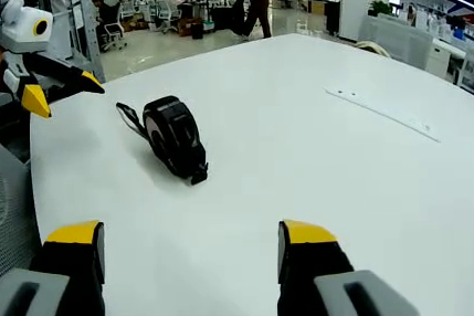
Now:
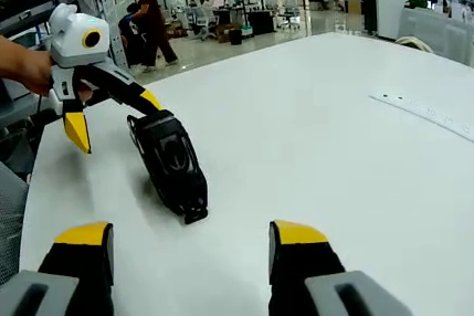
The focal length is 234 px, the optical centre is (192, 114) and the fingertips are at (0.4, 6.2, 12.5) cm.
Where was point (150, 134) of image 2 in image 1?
[163, 114]
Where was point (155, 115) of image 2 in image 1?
[163, 100]
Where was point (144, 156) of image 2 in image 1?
[154, 133]
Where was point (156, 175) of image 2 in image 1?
[166, 146]
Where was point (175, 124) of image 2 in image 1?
[183, 107]
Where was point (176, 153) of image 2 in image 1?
[186, 127]
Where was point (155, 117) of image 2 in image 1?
[164, 101]
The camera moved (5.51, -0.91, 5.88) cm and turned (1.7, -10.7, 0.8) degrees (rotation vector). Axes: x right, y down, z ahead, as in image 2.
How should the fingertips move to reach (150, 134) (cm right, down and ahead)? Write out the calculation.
Match in image 1: (163, 114)
Lens distortion: small
With the camera's turn undone = (163, 114) rotated by (-1.7, 10.7, -0.8) degrees = (207, 121)
Disparity in x = 207 − 150 = 57 px
Pixels from centre = 207 − 192 = 15 px
Depth = (focal length × move right − pixels from centre × move ahead) ÷ disparity = (234 × 5.51 − 15 × 5.88) ÷ 57 = (1289.34 − 88.2) ÷ 57 = 1201.14 ÷ 57 = 21.1 cm
Right of the camera = (x − centre x) × depth ÷ focal length = (150 − 192) × 21.1 ÷ 234 = -3.8 cm
Down from the camera = (y − centre y) × depth ÷ focal length = (134 − 114) × 21.1 ÷ 234 = 1.8 cm
Offset = (right, down, depth) − fingertips = (-3.8, 1.8, 21.1) − (0.4, 6.2, 12.5) = (-4.2, -4.4, 8.6) cm
Between the fingers? no
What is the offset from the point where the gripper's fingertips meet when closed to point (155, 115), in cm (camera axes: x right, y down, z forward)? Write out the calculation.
Match in image 1: (163, 100)
Lens distortion: small
With the camera's turn undone = (163, 100) rotated by (-1.7, 10.7, -0.8) degrees = (207, 107)
Disparity in x = 207 − 155 = 52 px
Pixels from centre = 207 − 192 = 15 px
Depth = (focal length × move right − pixels from centre × move ahead) ÷ disparity = (234 × 5.51 − 15 × 5.88) ÷ 52 = (1289.34 − 88.2) ÷ 52 = 1201.14 ÷ 52 = 23.1 cm
Right of the camera = (x − centre x) × depth ÷ focal length = (155 − 192) × 23.1 ÷ 234 = -3.7 cm
Down from the camera = (y − centre y) × depth ÷ focal length = (115 − 114) × 23.1 ÷ 234 = 0.1 cm
Offset = (right, down, depth) − fingertips = (-3.7, 0.1, 23.1) − (0.4, 6.2, 12.5) = (-4.1, -6.1, 10.6) cm
Between the fingers? no
